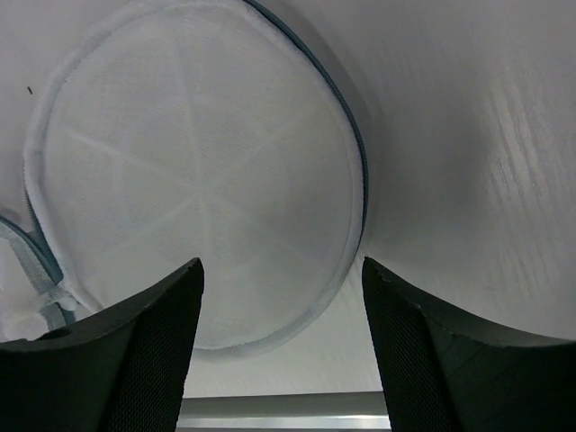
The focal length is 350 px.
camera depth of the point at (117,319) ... 86 millimeters
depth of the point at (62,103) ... 194 millimeters
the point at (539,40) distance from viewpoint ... 113 millimeters
